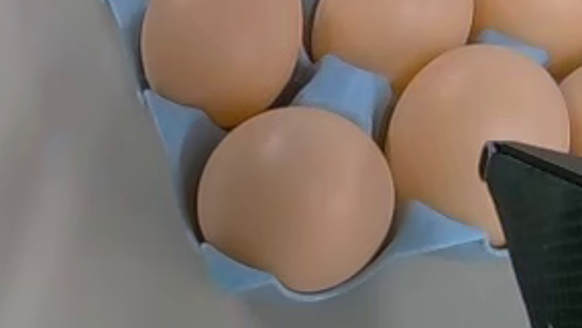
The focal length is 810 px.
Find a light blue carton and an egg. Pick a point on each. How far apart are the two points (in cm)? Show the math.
Light blue carton: pixel (332, 86), depth ~ 19.8 cm
Egg: pixel (296, 188), depth ~ 16.5 cm
Offset across the image ~ 2.6 cm
Depth offset = 19.8 - 16.5 = 3.3 cm
Distance = sqrt(offset across the image**2 + depth offset**2) = sqrt(2.6**2 + 3.3**2) = 4.2 cm
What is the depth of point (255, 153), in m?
0.171
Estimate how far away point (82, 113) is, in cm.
23.8
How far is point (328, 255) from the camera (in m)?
0.165
